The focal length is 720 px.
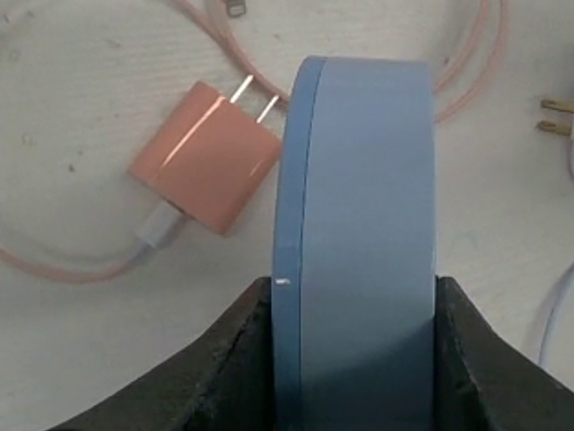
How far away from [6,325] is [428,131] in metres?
0.20

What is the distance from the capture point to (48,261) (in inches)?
10.94

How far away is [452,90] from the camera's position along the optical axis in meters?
0.31

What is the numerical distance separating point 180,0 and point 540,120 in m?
0.17

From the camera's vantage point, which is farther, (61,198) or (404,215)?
(61,198)

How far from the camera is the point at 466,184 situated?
317mm

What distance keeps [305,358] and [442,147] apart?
0.696 ft

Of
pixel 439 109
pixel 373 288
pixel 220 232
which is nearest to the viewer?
pixel 373 288

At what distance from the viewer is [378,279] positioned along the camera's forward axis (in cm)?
11.8

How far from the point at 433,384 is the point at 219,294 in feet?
0.59

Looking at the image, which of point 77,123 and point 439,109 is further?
point 439,109

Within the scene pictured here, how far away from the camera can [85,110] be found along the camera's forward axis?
0.915ft

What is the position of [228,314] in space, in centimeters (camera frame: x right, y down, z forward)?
(-0.9, 1.6, 12.3)

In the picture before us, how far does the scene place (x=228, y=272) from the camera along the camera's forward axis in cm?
29.4

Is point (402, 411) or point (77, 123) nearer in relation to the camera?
point (402, 411)

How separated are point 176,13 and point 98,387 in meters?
0.14

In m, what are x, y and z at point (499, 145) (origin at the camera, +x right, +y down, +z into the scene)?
(0.098, -0.032, 0.321)

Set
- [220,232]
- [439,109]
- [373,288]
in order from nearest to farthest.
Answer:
1. [373,288]
2. [220,232]
3. [439,109]

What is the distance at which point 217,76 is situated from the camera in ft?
0.95

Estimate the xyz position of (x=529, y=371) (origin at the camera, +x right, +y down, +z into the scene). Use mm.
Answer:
(31, 20, 91)

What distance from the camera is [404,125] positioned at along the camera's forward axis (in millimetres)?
126

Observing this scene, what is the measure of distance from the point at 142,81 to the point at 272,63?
52mm

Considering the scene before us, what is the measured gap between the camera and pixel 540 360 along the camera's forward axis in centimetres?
32.8
